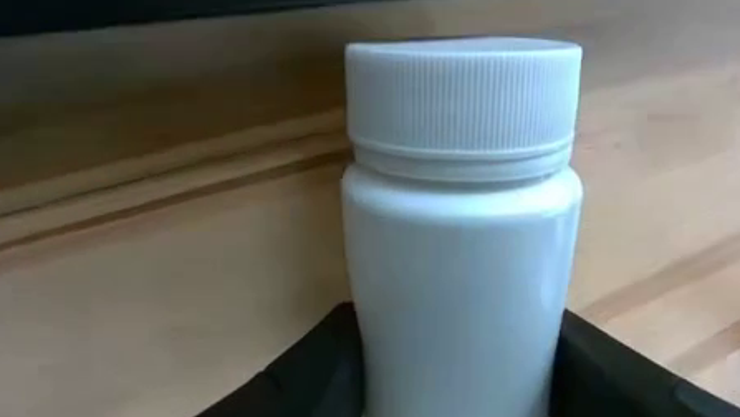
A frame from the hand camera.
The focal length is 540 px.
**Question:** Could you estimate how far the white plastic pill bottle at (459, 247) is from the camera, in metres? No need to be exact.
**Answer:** I'd say 0.08 m.

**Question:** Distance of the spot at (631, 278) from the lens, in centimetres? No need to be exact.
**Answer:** About 16 cm.

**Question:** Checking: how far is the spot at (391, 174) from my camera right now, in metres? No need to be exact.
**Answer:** Close to 0.08 m.

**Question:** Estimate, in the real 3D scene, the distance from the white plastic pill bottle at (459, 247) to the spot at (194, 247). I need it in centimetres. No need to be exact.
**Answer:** ~5 cm

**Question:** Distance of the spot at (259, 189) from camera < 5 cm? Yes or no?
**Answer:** no

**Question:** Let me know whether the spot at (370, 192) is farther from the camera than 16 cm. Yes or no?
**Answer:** no

